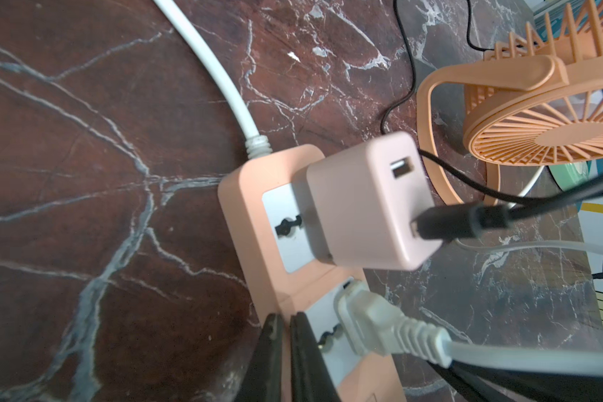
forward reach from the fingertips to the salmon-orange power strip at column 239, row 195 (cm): 2.5
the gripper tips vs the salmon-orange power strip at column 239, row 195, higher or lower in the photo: lower
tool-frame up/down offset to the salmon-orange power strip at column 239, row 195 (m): up 0.040
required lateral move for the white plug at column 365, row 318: right
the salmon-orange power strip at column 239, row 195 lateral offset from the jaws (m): left 0.019
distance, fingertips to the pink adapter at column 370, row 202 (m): 0.057
